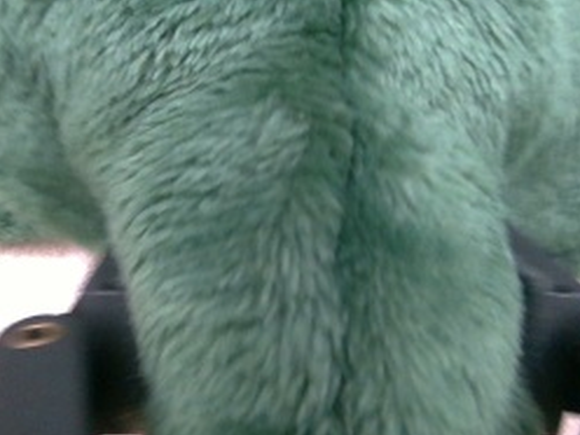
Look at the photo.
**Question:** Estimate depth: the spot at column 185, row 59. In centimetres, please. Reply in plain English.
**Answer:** The depth is 6.6 centimetres.

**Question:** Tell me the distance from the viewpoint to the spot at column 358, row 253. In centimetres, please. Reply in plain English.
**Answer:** I'd estimate 6.2 centimetres.

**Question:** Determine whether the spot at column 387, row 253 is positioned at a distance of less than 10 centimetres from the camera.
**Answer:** Yes.

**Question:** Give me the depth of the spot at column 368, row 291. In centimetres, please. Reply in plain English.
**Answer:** 6.1 centimetres, roughly.

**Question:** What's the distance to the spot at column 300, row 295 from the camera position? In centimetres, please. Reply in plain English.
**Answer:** I'd say 6.0 centimetres.

